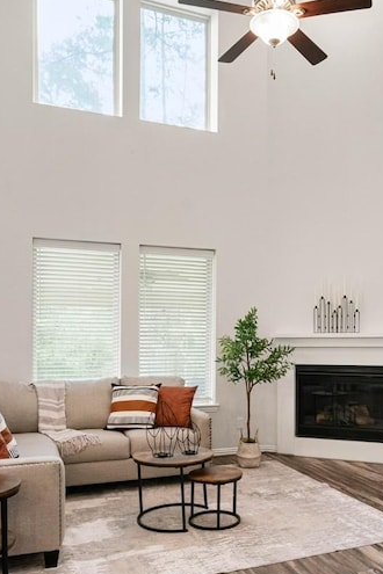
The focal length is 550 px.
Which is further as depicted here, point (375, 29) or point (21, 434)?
point (375, 29)

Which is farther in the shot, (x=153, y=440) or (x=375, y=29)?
(x=375, y=29)

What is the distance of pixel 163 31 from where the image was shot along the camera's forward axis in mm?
6756

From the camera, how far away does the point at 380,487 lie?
15.1 ft

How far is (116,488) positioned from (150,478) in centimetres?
34

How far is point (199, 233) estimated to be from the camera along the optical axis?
6.40 meters

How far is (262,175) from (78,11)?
263cm

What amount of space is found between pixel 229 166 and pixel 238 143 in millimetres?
307

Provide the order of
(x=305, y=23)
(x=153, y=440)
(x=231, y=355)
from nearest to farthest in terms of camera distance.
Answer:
(x=153, y=440), (x=231, y=355), (x=305, y=23)

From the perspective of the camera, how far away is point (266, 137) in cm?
678

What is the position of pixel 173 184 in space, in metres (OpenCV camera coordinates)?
(-0.17, -1.11, 6.38)

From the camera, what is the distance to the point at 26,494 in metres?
3.13

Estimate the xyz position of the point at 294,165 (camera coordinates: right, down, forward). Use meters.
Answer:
(1.24, -1.42, 6.63)

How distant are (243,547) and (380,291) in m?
3.62

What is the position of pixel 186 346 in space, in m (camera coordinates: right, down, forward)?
(-0.05, 0.69, 6.30)

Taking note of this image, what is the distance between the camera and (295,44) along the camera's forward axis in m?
3.98

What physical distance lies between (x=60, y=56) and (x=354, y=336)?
14.2 ft

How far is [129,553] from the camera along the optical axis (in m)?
3.29

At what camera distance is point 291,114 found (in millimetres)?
6703

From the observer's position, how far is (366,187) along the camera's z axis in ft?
20.5

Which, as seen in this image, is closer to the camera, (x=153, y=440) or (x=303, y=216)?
(x=153, y=440)

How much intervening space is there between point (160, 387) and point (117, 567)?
8.21 feet

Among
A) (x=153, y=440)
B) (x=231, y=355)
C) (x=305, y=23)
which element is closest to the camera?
(x=153, y=440)
